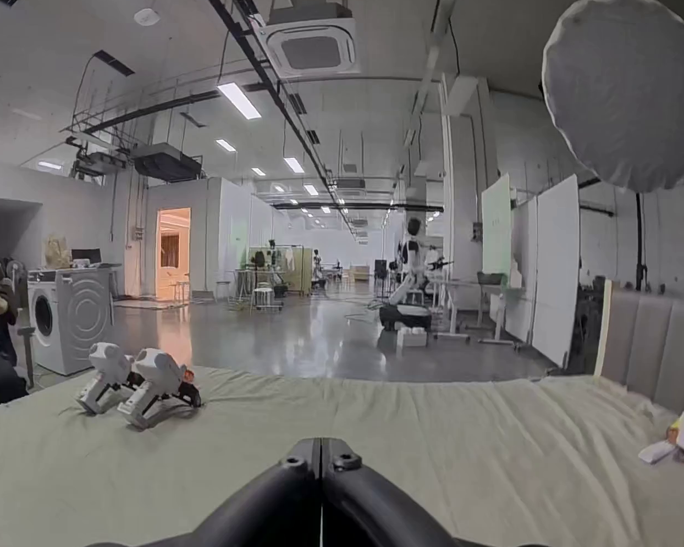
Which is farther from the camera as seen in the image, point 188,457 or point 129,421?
point 129,421

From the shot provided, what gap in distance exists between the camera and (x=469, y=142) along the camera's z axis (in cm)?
566.4

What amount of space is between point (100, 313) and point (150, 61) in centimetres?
497.5

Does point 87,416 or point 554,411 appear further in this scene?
point 554,411

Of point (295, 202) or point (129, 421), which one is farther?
point (295, 202)

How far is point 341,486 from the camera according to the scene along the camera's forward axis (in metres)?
0.07

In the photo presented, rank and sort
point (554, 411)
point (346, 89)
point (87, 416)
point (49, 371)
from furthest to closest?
point (346, 89)
point (49, 371)
point (554, 411)
point (87, 416)

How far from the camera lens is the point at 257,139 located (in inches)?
272.36

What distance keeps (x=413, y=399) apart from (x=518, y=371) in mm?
2225

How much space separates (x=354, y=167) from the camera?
8038mm

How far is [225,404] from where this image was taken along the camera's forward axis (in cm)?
76.0

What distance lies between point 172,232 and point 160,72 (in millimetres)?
3834

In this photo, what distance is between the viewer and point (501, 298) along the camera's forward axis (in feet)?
12.99

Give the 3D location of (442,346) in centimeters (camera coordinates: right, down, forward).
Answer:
(118.5, 83.6, 346.8)

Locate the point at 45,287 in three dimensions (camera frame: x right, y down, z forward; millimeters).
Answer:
(-2245, 36, 1651)

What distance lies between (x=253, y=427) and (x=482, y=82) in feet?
24.35

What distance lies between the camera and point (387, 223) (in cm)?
724.4

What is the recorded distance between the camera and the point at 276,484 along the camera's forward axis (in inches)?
2.79

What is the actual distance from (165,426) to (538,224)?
12.329 ft

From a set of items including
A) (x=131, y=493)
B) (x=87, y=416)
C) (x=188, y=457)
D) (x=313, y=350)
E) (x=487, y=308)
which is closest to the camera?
(x=131, y=493)

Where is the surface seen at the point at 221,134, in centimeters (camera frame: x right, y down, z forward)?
(-286.4, -346.4, 679.7)

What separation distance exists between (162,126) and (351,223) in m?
5.11

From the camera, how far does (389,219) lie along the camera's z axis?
23.801 feet
